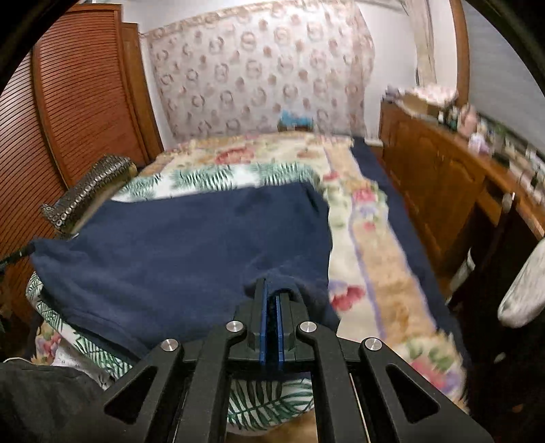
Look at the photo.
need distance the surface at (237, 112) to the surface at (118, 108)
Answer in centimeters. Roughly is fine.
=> 128 centimeters
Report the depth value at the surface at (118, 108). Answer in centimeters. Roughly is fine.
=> 99 centimeters
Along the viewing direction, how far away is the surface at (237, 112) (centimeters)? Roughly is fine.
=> 202 centimeters
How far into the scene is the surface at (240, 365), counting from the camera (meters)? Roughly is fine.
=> 0.07 meters
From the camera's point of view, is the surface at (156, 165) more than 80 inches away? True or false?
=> false
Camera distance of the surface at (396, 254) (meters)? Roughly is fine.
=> 0.64 meters
